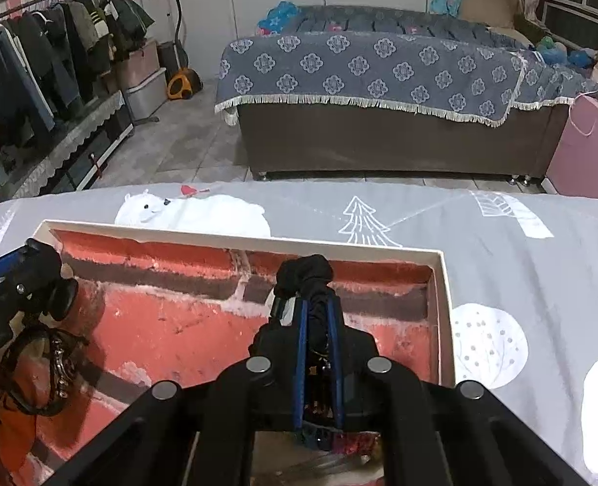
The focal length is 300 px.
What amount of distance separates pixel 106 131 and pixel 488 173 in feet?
8.175

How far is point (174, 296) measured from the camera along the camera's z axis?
0.614 feet

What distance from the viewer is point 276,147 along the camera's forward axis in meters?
1.293

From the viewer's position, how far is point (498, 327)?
0.147m

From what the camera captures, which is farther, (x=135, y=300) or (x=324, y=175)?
(x=324, y=175)

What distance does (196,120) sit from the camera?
2.089 m

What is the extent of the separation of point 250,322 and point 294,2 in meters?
3.110

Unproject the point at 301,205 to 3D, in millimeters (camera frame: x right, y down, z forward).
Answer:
(2, -30, 235)

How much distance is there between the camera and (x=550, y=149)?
111.6cm

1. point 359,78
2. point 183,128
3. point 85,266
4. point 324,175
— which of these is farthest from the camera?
point 183,128

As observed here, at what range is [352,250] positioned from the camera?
0.167 meters

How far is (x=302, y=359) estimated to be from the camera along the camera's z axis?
7.8 centimetres

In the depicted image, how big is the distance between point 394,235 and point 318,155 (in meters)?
1.172

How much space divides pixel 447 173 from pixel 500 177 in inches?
13.73

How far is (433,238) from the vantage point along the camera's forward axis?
0.199 m

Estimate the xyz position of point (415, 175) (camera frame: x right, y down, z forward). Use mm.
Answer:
(579, -338, 1400)

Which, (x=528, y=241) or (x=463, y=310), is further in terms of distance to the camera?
(x=528, y=241)

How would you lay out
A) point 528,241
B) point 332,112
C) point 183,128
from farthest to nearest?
point 183,128
point 332,112
point 528,241

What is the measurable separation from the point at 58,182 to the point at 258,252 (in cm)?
187.9

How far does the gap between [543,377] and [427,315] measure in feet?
0.284

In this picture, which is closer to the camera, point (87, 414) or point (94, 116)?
point (87, 414)

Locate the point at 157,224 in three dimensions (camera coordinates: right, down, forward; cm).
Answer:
(-12.0, -1.5, 23.3)

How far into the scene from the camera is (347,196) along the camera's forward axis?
0.783ft
